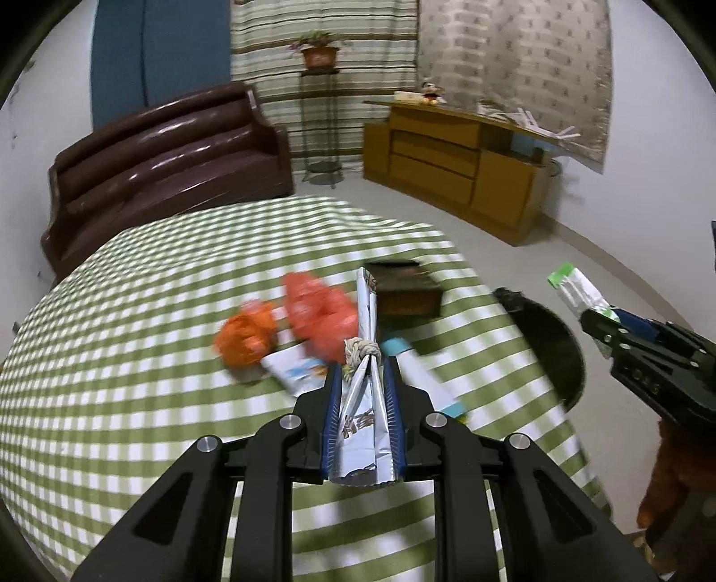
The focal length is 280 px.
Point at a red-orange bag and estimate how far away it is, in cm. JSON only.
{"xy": [321, 314], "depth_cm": 18.0}
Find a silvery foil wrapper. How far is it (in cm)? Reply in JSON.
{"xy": [364, 457], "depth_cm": 7.9}
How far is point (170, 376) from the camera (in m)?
0.18
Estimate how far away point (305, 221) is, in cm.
37.5
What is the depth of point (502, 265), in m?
1.21
